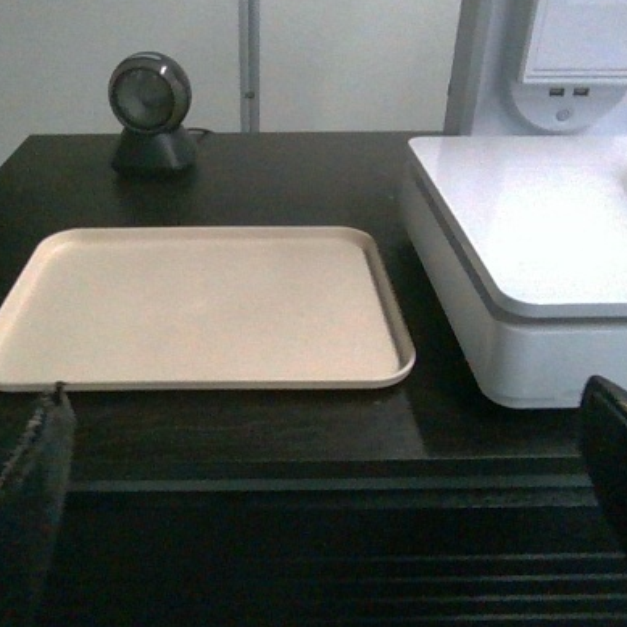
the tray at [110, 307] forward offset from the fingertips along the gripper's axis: 354 mm
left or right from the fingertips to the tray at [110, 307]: left
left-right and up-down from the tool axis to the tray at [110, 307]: 128 mm left, then 216 mm down
